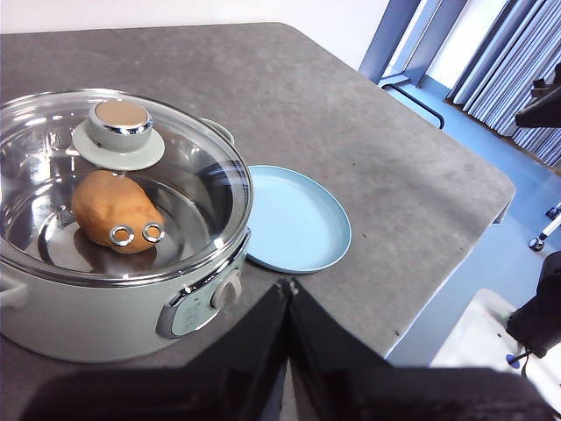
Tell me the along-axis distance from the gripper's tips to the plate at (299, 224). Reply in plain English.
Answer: Approximately 41.6 cm.
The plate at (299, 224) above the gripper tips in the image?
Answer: Yes.
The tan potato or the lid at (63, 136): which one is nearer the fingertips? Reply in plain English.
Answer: I'd say the tan potato.
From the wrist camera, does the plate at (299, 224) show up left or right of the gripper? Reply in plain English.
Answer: For the plate at (299, 224), it's right.
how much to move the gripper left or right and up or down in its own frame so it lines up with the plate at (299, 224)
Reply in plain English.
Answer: It's 1.8 cm to the right and 14.7 cm down.
